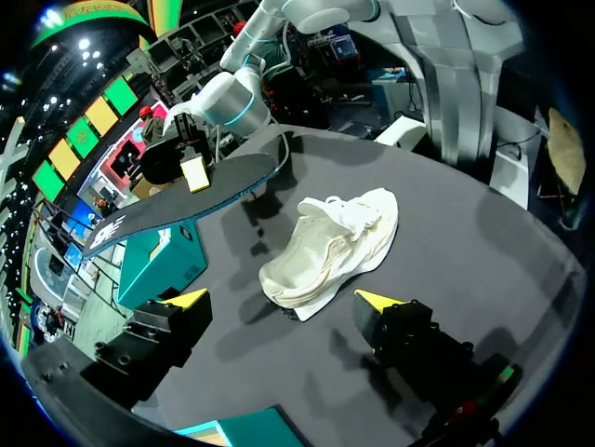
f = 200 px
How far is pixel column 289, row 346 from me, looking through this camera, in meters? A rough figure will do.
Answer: about 0.29 meters
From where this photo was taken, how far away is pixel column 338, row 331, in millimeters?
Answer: about 277 millimeters
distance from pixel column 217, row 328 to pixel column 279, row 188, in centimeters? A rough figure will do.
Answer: about 42 centimeters
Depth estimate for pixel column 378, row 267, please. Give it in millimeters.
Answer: about 313 millimeters
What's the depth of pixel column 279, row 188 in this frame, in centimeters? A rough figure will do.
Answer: about 58 centimeters
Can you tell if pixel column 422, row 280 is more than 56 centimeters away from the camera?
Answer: no
